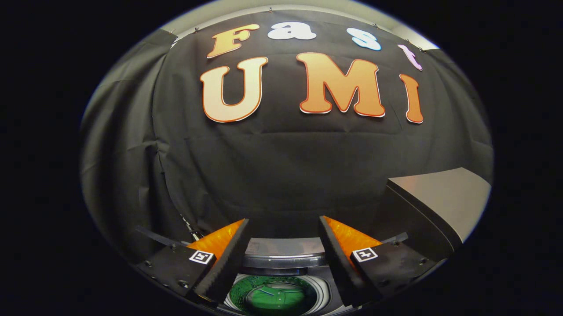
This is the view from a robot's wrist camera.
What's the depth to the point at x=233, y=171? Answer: Approximately 616 mm
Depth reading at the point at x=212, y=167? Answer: Approximately 622 mm
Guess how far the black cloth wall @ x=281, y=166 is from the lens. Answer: Approximately 588 mm
